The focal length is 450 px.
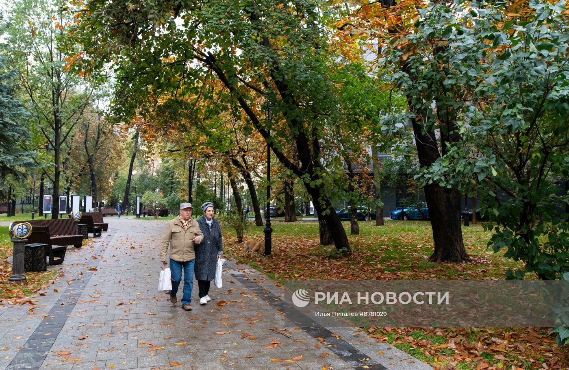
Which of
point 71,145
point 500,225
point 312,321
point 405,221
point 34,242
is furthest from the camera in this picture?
point 71,145

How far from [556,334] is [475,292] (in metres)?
1.98

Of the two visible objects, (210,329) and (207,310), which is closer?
(210,329)

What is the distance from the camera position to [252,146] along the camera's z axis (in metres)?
24.4

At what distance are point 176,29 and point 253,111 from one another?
7.60 metres

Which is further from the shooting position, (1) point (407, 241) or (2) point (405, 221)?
(2) point (405, 221)

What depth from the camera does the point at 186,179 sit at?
40844 mm

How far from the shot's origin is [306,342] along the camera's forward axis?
5.55m

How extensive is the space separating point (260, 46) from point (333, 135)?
292cm

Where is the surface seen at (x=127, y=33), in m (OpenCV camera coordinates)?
(-3.41, -3.30, 9.76)

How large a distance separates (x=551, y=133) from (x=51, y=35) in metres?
24.2

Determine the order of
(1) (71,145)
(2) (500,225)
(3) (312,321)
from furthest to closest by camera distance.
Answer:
(1) (71,145) → (3) (312,321) → (2) (500,225)

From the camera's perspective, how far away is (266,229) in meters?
13.5

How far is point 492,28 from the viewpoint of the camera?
15.1 feet

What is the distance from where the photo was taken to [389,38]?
654 centimetres

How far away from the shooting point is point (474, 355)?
5.01 m

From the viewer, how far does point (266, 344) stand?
5.45 m

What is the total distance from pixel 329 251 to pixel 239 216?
560 centimetres

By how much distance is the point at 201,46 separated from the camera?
473 inches

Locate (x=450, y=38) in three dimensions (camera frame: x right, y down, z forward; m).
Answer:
(2.01, -1.79, 5.45)

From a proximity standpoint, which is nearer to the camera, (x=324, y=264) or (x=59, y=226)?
(x=324, y=264)

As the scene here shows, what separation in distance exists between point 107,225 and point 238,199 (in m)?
7.42

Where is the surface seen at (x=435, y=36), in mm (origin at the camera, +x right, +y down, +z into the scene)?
(1890, -1859, 5613)
